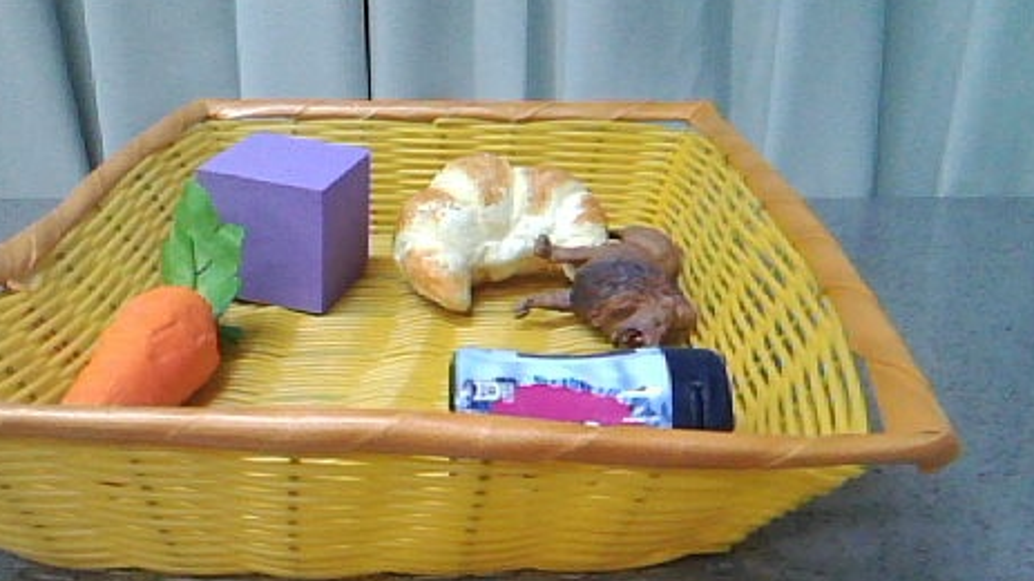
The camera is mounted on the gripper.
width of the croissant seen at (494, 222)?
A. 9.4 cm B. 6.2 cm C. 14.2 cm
B
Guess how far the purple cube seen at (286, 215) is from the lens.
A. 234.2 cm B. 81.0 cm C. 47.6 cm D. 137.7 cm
C
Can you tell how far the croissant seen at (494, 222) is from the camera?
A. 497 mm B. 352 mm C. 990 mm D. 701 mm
A
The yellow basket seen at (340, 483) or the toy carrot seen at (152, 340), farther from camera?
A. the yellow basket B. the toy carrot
B
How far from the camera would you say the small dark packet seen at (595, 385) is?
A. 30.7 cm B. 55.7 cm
A
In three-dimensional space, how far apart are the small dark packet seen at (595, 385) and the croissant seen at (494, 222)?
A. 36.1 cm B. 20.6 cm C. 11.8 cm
B
